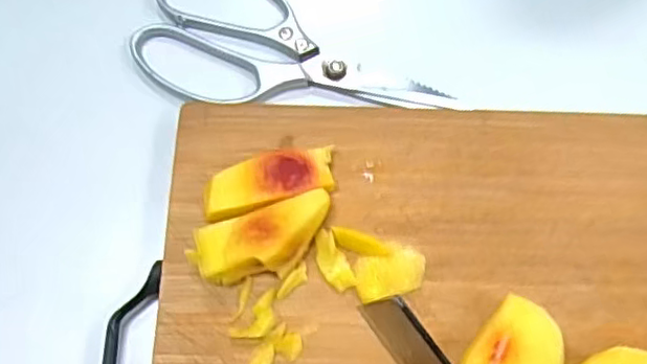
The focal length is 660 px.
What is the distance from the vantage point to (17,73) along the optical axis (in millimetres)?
411

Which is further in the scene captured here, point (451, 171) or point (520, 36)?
point (520, 36)

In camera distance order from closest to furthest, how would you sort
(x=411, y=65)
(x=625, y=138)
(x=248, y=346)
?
(x=248, y=346) → (x=625, y=138) → (x=411, y=65)

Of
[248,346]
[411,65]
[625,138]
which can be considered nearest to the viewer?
[248,346]

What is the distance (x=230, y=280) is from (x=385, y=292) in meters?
0.080

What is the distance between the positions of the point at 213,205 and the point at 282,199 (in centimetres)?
3.5

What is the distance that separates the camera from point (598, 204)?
0.357 m

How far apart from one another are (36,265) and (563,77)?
341mm

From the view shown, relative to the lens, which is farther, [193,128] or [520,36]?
[520,36]

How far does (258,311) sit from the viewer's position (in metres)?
0.339

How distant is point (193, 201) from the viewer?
14.16 inches

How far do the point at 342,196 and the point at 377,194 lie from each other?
0.019 metres

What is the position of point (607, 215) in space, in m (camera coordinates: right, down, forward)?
(0.152, 0.018, 0.354)

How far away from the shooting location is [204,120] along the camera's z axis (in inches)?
14.79

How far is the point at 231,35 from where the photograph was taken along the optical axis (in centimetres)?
40.3

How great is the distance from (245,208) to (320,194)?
0.039 metres

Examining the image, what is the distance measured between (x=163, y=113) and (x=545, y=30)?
25.1 centimetres

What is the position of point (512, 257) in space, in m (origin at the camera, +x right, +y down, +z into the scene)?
(0.100, 0.040, 0.349)

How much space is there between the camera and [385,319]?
338 millimetres

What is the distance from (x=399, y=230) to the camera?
35.4cm

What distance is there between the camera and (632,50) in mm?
429

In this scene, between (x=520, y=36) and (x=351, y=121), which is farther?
(x=520, y=36)

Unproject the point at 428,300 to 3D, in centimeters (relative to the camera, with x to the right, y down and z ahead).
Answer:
(5.4, 6.1, 34.3)
